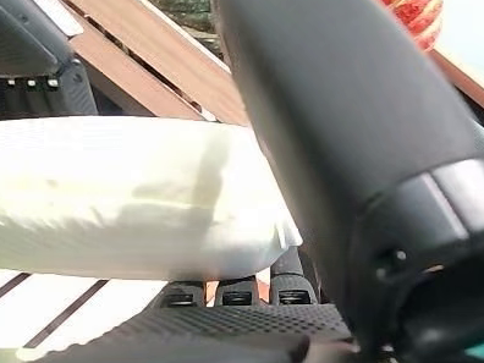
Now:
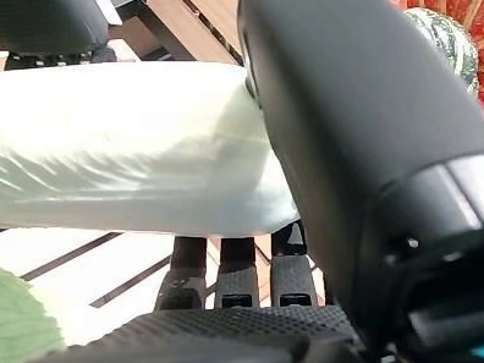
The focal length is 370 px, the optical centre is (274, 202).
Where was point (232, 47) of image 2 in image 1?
[131, 50]
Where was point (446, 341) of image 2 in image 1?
on the gripper
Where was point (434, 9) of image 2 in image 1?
out of view
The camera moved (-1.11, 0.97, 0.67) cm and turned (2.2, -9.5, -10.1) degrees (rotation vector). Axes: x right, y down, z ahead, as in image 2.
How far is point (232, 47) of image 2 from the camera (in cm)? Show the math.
Same point in image 1: (131, 50)
Lens distortion: small
Without the rotation = (131, 50) rotated by (-2.2, 9.5, 10.1) degrees = (225, 56)
Shift in y = 56 − 47 = 9 px, too small to triangulate
Depth ≈ 48.8 cm
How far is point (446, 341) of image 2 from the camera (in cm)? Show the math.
Same point in image 1: it moves with the camera, so can't triangulate
Depth ≈ 5.5 cm
